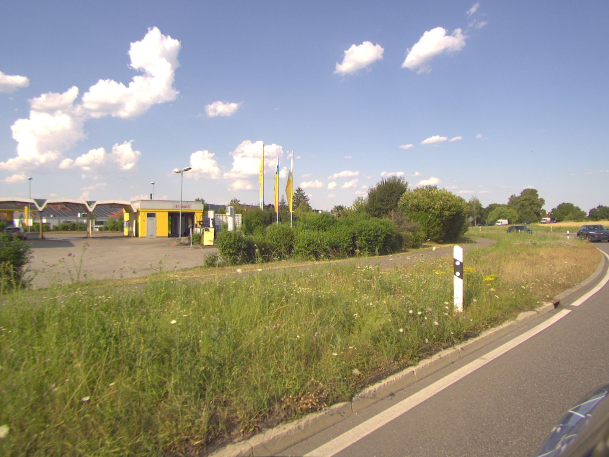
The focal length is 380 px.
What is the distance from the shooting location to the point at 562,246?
2229 cm

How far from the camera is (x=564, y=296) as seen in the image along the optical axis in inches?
313

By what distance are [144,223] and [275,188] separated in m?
17.6

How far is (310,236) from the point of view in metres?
15.8

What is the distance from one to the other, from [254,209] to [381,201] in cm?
3672

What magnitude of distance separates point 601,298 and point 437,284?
3773mm

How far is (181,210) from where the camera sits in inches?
1837

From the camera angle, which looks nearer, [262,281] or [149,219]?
[262,281]

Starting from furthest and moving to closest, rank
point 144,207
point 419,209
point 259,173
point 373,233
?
1. point 144,207
2. point 259,173
3. point 419,209
4. point 373,233

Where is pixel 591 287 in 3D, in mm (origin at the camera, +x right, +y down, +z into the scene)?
(6845, 1354, 9610)

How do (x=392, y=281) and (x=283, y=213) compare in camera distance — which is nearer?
(x=392, y=281)

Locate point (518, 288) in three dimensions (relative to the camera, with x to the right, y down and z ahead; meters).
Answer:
(3.95, 1.07, 7.33)

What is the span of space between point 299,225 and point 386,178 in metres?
47.6

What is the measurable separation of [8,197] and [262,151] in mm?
26322

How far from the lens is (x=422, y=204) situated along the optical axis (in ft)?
90.1

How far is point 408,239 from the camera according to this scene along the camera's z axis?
73.6 feet

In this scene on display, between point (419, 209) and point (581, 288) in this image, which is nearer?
point (581, 288)

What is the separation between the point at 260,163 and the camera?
36826 millimetres

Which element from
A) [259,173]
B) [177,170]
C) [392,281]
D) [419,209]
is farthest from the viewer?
[259,173]

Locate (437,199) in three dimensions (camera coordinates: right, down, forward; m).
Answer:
(9.38, -1.99, 27.46)

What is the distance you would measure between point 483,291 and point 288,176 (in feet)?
111

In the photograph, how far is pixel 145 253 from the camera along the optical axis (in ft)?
76.4

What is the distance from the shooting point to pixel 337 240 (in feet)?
56.1
